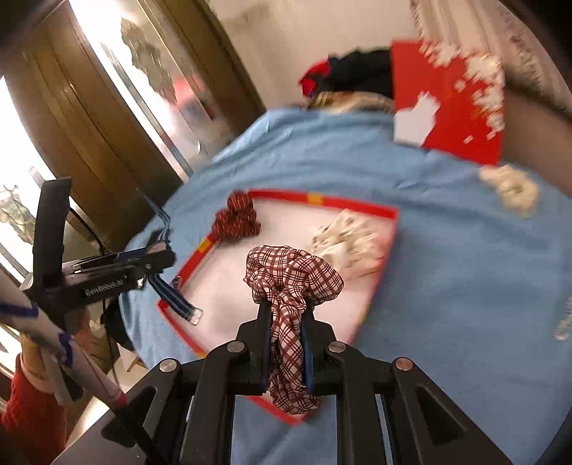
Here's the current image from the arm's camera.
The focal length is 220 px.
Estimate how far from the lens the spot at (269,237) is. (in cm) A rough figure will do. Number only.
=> 33
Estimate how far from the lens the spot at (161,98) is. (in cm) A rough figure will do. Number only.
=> 67
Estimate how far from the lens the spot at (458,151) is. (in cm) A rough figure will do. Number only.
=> 29
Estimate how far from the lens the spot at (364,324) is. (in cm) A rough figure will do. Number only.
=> 21
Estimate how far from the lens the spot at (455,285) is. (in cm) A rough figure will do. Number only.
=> 19
